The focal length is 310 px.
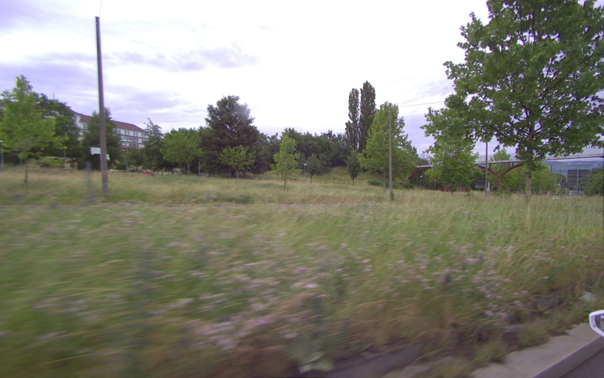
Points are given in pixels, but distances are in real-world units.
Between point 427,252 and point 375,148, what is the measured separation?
36737 mm

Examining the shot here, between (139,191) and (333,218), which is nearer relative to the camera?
(333,218)

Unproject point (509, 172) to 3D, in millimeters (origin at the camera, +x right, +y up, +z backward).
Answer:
(47631, 4280, -71940)

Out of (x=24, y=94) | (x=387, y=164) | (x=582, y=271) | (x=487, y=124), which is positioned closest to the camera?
(x=582, y=271)

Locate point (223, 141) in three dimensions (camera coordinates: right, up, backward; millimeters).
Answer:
(-14046, 8331, -53660)

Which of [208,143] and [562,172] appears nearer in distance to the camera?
[562,172]

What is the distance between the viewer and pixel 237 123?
55599mm

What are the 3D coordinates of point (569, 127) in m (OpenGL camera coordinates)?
(9.56, 2.22, -11.17)

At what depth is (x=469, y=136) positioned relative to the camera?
14.6 meters

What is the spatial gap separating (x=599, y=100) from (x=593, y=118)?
1.03 meters

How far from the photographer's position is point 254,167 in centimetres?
5750

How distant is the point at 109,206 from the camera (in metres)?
6.24

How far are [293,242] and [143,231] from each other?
1804 mm

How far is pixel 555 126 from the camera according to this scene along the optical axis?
12.6 meters

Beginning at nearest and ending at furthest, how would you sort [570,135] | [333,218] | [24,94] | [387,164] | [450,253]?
1. [450,253]
2. [333,218]
3. [570,135]
4. [24,94]
5. [387,164]

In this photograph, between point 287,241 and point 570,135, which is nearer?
point 287,241

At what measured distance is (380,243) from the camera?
439 centimetres

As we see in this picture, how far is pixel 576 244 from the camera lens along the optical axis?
437 cm

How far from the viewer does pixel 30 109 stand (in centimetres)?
2016

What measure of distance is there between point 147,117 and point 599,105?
221 feet

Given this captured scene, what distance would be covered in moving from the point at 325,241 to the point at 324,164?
242 feet

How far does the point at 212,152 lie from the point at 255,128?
9196 mm

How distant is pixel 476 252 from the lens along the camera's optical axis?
12.2 feet
